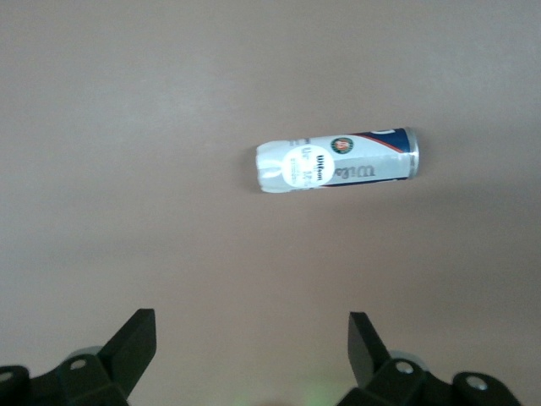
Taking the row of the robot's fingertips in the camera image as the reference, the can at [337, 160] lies above it.
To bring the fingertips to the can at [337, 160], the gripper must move 3.8 inches right, 3.9 inches up and 11.1 inches forward.
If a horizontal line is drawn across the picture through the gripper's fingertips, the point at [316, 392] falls below it.
